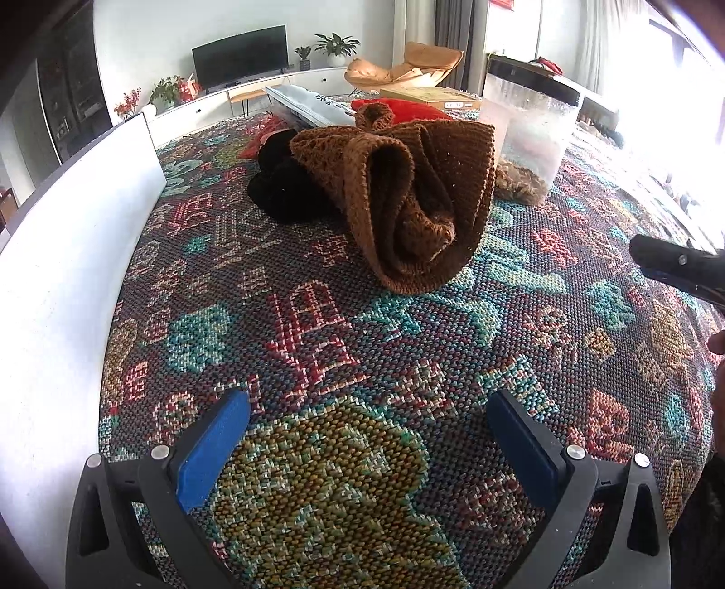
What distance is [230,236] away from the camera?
17.4 centimetres

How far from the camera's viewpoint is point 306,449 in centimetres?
9.9

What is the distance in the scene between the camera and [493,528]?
0.08m

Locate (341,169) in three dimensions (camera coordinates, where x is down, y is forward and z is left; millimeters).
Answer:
(-73, 131, 13)

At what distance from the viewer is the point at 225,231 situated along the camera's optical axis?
178mm

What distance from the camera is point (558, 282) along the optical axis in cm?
15.3

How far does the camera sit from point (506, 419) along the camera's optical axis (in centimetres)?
8.9

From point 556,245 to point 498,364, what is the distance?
12.5 centimetres

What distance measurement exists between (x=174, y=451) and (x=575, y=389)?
0.17m

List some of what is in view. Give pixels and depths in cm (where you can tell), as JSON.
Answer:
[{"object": "black lid", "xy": [533, 79]}, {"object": "red plush", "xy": [403, 107], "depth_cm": 17.7}, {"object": "patterned tablecloth", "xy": [317, 345], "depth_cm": 12.7}, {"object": "white packet", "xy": [308, 104], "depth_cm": 15.1}, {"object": "crumpled brown knitted cloth", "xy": [408, 200], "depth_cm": 10.9}, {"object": "white panel", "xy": [59, 254]}]

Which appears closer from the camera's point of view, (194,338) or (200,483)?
(200,483)

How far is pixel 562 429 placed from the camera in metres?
0.10

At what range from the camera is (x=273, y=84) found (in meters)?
1.75

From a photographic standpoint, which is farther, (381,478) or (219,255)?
(219,255)

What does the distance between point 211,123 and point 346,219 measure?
2.68 meters

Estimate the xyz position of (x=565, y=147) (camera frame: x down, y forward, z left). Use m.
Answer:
(-0.138, 0.161, -0.167)

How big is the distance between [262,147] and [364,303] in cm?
17.7

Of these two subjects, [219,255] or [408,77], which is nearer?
[219,255]
